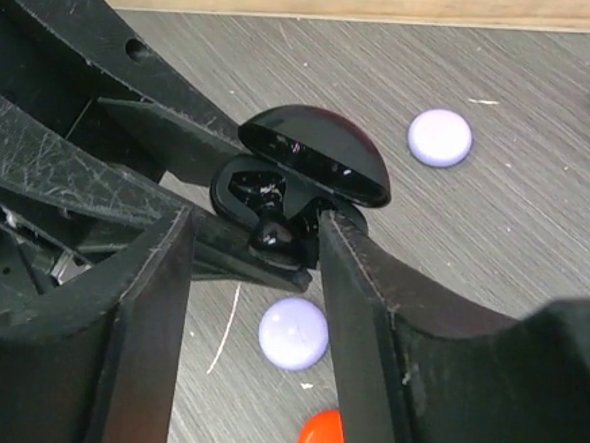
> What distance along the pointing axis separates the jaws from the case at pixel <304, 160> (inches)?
0.4
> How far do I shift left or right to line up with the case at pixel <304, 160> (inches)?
0.5 to the right
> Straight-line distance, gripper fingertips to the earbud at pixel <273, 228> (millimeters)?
6
